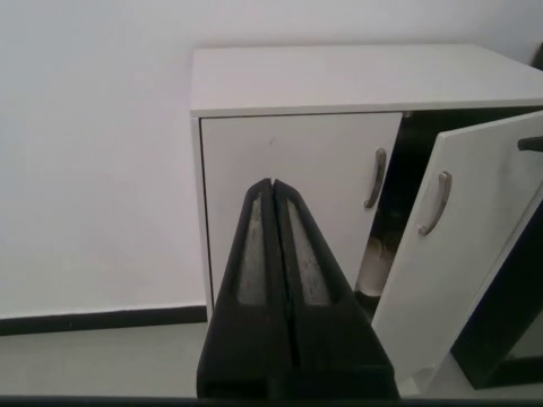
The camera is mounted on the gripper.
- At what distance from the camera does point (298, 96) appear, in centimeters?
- approximately 41.1 cm
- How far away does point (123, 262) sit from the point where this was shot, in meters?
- approximately 0.815 m
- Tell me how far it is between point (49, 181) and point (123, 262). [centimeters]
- approximately 24.4 cm
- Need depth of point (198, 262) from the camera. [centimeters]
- approximately 85.0 cm
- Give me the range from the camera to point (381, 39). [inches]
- approximately 24.7 in
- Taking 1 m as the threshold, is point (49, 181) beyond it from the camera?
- nope
